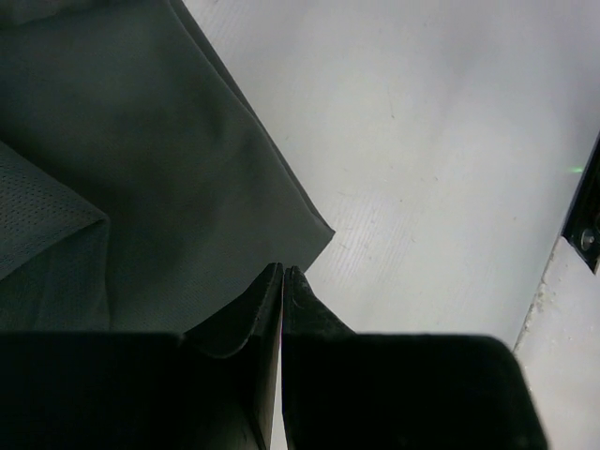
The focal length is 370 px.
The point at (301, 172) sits 230 mm from the camera.
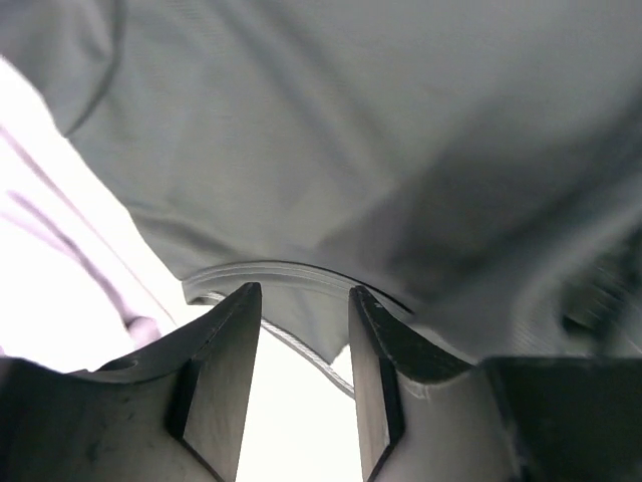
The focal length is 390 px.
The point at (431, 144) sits 135 mm from the camera.
